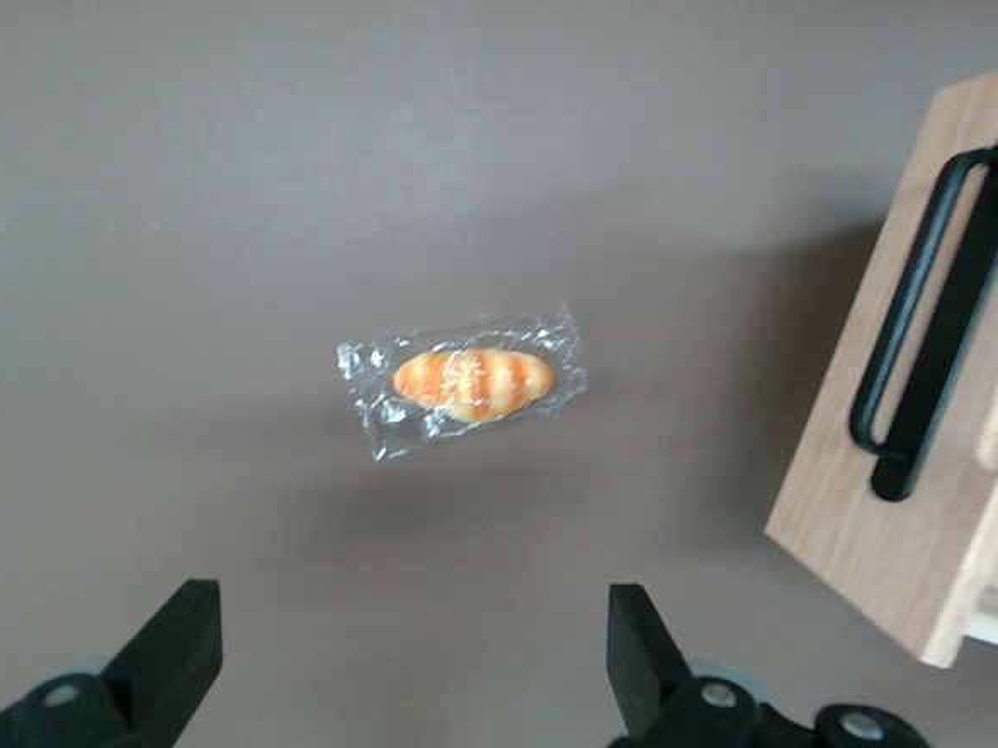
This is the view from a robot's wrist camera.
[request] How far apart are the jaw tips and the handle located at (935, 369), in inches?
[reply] 12.2 in
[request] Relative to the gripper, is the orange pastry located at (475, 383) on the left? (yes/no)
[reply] no
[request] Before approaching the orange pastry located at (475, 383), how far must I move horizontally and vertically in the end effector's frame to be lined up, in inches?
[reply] right: 1.1 in and down: 1.5 in
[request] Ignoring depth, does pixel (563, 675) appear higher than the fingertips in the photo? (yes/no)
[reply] no
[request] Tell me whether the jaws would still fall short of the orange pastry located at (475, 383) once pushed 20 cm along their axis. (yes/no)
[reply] yes
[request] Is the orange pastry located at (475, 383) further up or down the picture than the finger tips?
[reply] up
